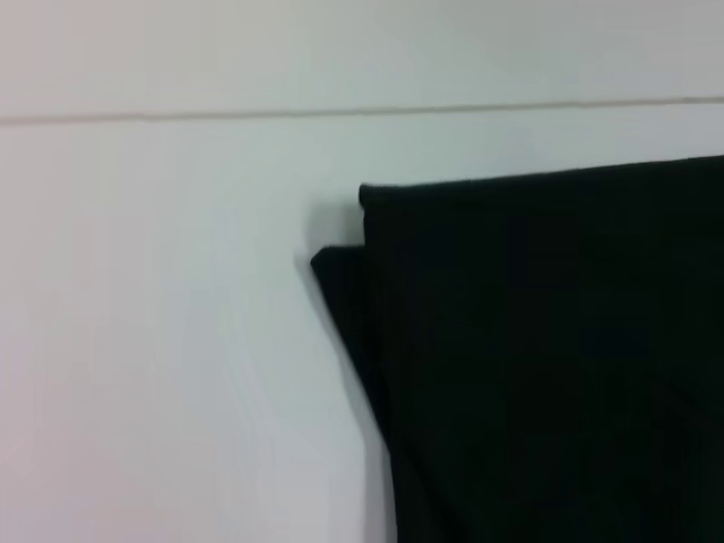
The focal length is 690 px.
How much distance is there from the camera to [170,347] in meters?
0.24

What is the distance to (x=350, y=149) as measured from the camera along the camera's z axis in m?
0.32

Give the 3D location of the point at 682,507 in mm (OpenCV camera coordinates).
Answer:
(117, 83, 248)

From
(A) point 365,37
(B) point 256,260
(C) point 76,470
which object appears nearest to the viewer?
(C) point 76,470

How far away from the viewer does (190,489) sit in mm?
214

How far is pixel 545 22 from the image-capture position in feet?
1.39

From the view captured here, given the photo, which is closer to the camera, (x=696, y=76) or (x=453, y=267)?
(x=453, y=267)

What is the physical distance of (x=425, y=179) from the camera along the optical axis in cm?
32.1

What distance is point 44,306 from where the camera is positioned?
9.45 inches

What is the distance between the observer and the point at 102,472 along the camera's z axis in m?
0.21

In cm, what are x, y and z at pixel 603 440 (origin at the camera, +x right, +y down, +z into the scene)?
(9.1, 6.1, 25.6)

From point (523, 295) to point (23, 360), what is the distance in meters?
0.19

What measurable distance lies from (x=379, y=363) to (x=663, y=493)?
11.1cm

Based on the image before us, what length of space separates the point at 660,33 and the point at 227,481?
15.64 inches

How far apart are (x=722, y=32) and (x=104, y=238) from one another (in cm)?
42.9

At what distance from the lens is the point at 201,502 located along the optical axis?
21.2 centimetres

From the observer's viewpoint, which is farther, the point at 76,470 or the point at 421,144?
the point at 421,144

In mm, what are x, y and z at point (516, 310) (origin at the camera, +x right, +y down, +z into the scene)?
(65, 14, 279)

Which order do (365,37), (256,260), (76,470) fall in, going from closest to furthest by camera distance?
(76,470)
(256,260)
(365,37)

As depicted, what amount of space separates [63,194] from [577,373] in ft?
0.69

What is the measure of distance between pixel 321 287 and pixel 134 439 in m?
0.09

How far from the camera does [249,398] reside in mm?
236

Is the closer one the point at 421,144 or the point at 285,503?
the point at 285,503
